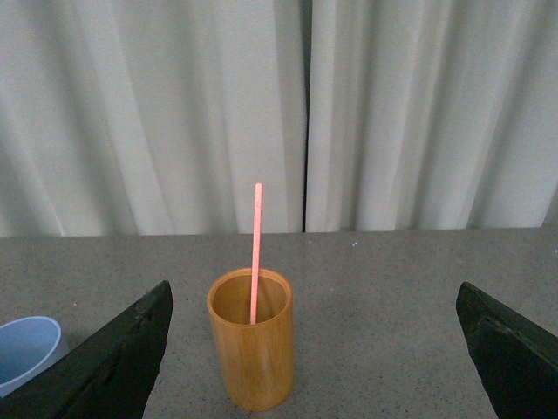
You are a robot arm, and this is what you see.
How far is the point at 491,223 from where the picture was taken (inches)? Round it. ~27 inches.
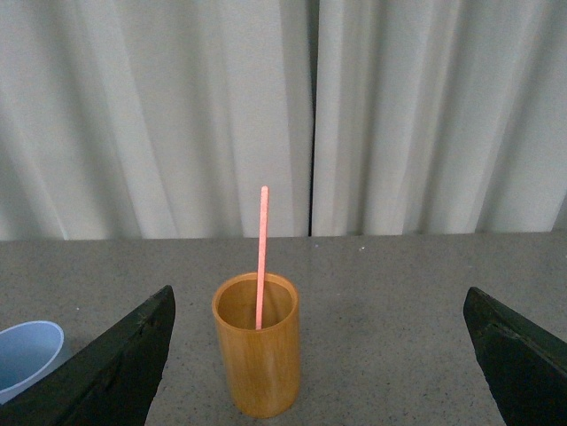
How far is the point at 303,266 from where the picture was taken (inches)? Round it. ~21 inches.
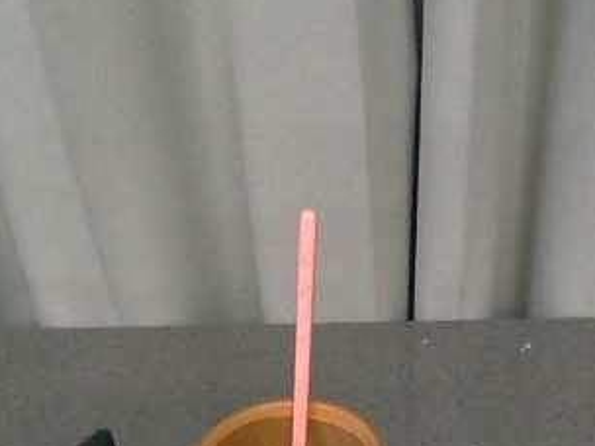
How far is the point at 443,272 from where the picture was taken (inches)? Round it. ~25 inches.
